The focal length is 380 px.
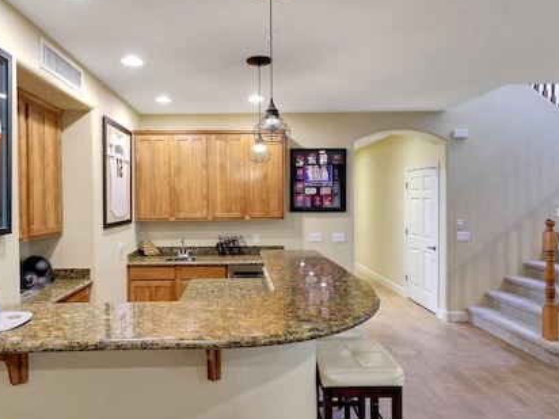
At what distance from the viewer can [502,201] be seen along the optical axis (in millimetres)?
5286

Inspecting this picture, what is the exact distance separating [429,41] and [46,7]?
2.58 metres

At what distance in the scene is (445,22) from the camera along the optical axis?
2.63 meters

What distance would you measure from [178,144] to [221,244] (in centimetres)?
136

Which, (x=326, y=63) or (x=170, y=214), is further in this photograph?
(x=170, y=214)

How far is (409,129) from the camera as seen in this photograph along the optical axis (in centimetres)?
518

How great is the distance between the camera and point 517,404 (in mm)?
3222

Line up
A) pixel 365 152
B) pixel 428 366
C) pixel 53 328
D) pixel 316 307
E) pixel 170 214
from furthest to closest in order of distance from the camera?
pixel 365 152
pixel 170 214
pixel 428 366
pixel 316 307
pixel 53 328

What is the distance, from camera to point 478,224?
207 inches

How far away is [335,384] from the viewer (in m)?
1.89

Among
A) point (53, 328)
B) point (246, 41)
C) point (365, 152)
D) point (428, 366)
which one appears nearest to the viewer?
point (53, 328)

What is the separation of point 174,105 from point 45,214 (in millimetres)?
2089

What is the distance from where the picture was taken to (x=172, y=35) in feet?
8.56

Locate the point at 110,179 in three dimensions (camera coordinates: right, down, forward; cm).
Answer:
(-172, -30, 371)

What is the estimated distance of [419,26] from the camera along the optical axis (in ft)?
8.74

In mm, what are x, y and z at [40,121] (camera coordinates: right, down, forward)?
(-1971, -724, 2951)

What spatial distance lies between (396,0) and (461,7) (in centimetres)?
44

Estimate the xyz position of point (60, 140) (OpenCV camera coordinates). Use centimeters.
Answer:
(-197, -62, 325)

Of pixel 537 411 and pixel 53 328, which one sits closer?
pixel 53 328

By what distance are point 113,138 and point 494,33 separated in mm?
3386

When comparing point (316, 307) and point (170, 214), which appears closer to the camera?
point (316, 307)

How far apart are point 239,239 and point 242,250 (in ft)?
0.52

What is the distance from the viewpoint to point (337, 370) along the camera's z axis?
1.92m
